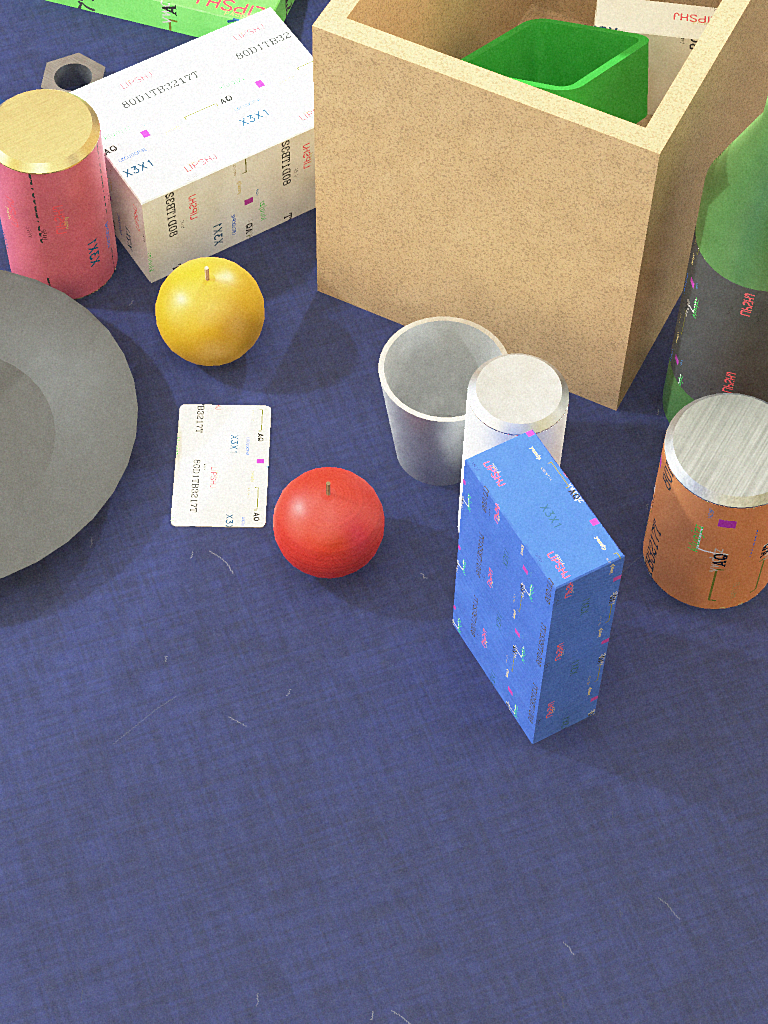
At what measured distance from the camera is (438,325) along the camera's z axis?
4.059 feet

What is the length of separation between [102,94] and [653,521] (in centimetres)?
43.4

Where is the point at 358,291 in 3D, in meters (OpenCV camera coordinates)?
(-0.015, -0.134, 1.326)

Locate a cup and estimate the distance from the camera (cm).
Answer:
(432,387), 127.3 cm

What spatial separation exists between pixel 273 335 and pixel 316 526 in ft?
0.600

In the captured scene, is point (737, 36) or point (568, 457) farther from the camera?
point (568, 457)

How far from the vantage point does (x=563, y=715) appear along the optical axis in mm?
1163

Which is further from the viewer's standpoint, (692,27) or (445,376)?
(692,27)

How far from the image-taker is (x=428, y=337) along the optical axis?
124.3cm

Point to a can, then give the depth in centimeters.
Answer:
(55, 192), 125.3 centimeters

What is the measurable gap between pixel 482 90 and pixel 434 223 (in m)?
0.119

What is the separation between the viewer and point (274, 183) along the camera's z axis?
134.1 centimetres

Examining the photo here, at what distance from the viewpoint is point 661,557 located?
3.949ft

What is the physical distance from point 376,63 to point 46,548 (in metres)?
0.320

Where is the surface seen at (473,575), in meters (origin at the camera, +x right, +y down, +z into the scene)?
(0.047, 0.033, 1.145)

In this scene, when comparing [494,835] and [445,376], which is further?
[445,376]

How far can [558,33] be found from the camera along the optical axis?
1.371 m

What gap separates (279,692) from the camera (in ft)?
3.901

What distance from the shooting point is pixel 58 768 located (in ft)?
3.812
